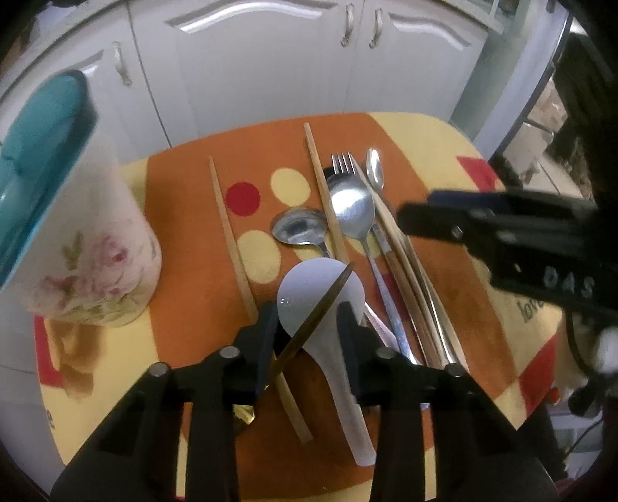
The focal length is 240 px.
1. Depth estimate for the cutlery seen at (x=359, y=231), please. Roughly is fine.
About 0.17m.
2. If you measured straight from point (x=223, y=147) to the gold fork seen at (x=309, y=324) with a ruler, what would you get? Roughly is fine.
About 0.19m.
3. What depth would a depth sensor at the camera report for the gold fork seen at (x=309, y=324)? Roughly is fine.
About 0.13m.
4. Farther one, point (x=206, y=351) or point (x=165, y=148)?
Point (x=165, y=148).
